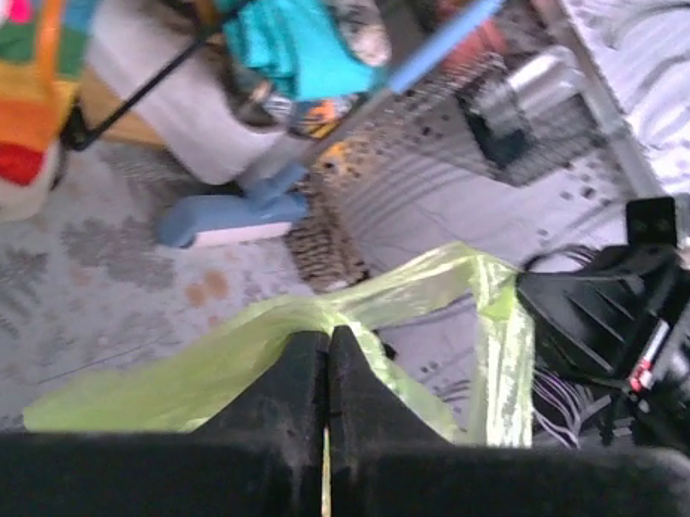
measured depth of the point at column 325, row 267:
0.833 m
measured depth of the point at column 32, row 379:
0.458 m
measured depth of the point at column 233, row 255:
0.734 m
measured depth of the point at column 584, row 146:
0.780 m
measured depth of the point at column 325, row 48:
0.551 m
